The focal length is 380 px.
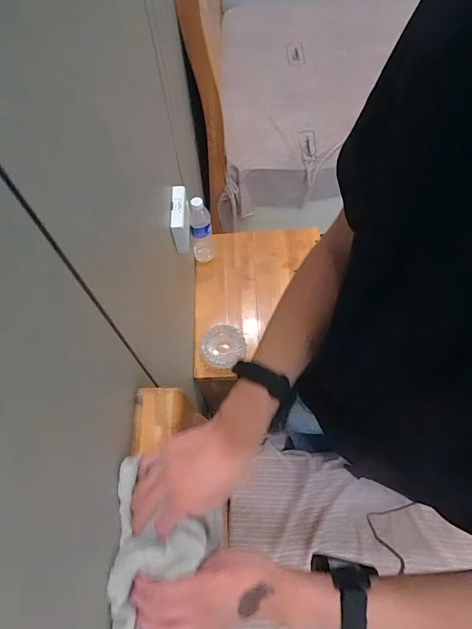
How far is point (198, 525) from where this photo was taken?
0.404 m

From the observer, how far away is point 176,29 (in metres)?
1.366

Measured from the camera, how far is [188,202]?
1080 mm

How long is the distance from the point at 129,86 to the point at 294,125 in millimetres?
757

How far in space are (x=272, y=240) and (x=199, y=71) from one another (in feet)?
3.247

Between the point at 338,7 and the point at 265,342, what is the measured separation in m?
1.881

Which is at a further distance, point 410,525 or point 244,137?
point 244,137

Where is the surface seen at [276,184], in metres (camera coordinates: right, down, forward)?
(0.166, -0.534, 1.666)

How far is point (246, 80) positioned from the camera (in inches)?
67.71

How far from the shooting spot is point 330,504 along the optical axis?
0.950m

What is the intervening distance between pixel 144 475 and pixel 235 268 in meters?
0.919

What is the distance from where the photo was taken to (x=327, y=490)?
96.4 centimetres

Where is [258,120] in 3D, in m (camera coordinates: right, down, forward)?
(0.089, -0.809, 1.699)

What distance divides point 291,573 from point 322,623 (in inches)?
2.13

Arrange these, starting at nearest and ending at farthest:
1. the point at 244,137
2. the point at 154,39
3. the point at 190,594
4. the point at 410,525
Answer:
the point at 190,594
the point at 410,525
the point at 154,39
the point at 244,137

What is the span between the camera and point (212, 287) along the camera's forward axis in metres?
1.220

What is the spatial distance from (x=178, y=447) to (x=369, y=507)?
0.757m

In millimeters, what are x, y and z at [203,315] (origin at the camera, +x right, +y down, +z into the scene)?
(-103, 13, 1181)

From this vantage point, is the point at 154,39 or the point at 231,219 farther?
the point at 231,219

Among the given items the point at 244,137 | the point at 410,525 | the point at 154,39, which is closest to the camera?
the point at 410,525

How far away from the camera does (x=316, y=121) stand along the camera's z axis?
176.4 cm

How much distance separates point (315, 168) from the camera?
1.633m

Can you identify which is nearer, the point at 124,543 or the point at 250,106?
the point at 124,543
